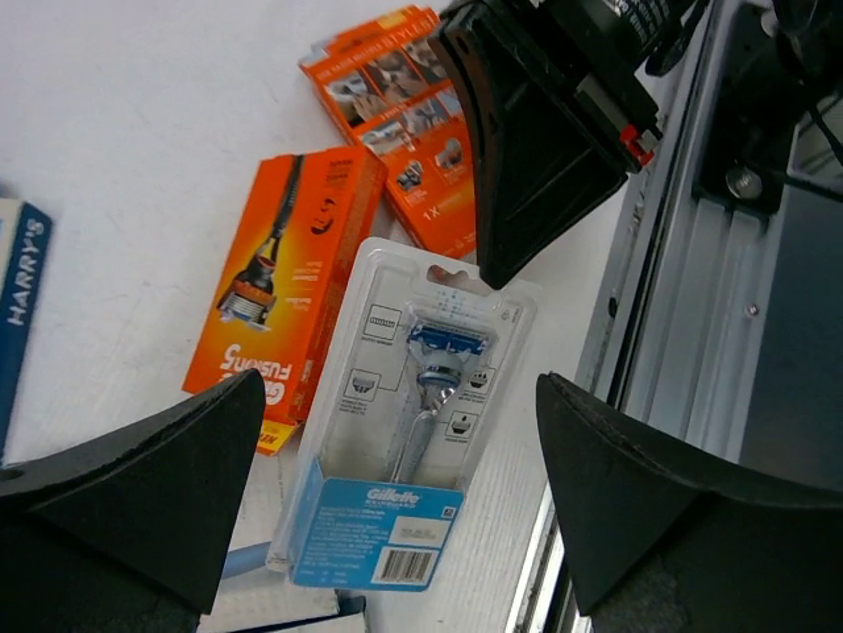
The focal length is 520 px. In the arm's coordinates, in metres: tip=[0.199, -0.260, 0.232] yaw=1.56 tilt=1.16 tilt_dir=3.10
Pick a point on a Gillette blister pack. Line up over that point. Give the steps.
Gillette blister pack: at (428, 343)
Where the gripper would land: (397, 417)
Gap right in the picture ≈ 0.014 m
Gap up in the picture ≈ 0.034 m
Picture right, in the arm's axes = (cos(yaw), sin(yaw)) = (cos(1.56), sin(1.56)) = (0.011, 1.000)
Picture up, in the arm's axes = (-sin(yaw), cos(yaw)) = (-1.000, 0.011)
Move = gap right * picture right + gap up * picture up = 0.014 * (0.011, 1.000) + 0.034 * (-1.000, 0.011) = (-0.034, 0.014) m
Target = tip + move = (0.199, -0.260) + (-0.034, 0.014) = (0.165, -0.246) m
Length of the move = sqrt((-0.034)^2 + 0.014^2) = 0.037 m
Lined up to begin with (within 0.02 m)? 0.037 >= 0.02, so no
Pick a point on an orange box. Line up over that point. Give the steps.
Orange box: at (311, 205)
Where the gripper would land: (397, 417)
Gap right in the picture ≈ -0.058 m
Gap up in the picture ≈ 0.138 m
Picture right, in the arm's axes = (cos(yaw), sin(yaw)) = (cos(1.56), sin(1.56)) = (0.011, 1.000)
Picture up, in the arm's axes = (-sin(yaw), cos(yaw)) = (-1.000, 0.011)
Move = gap right * picture right + gap up * picture up = -0.058 * (0.011, 1.000) + 0.138 * (-1.000, 0.011) = (-0.139, -0.056) m
Target = tip + move = (0.199, -0.260) + (-0.139, -0.056) = (0.060, -0.316) m
Length of the move = sqrt((-0.139)^2 + (-0.056)^2) = 0.150 m
Lined up to begin with (within 0.02 m)? 0.150 >= 0.02, so no
